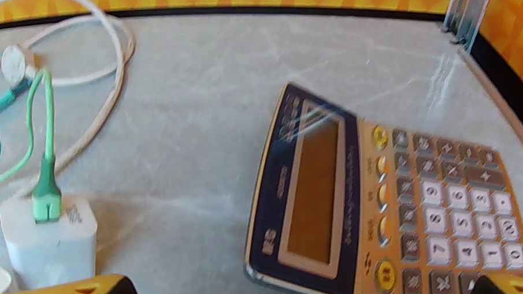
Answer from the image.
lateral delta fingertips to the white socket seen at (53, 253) Left 113 mm.
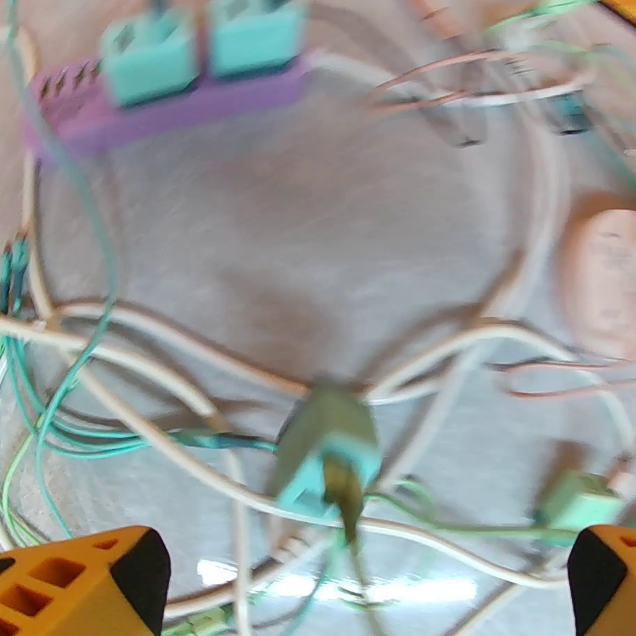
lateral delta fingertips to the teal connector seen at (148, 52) Left 75 mm.
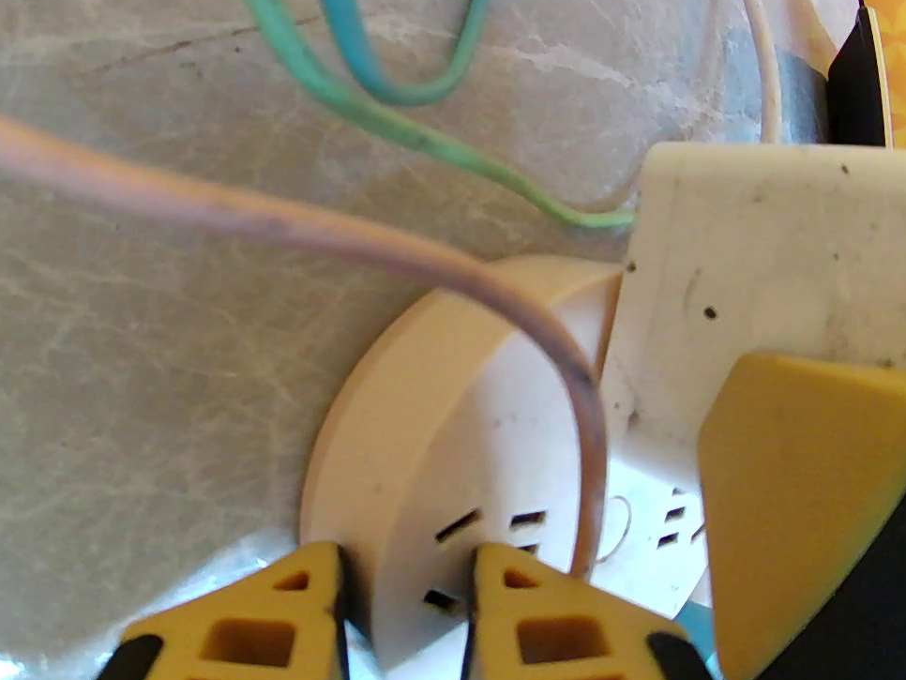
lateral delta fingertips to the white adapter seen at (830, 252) Right 59 mm.
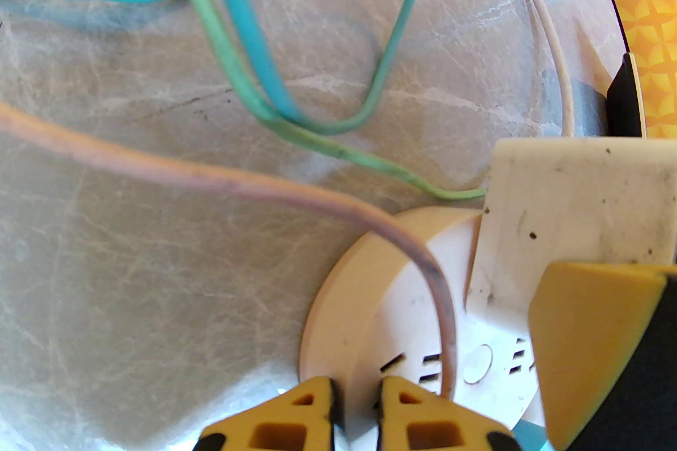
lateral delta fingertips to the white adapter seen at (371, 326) Right 11 mm.
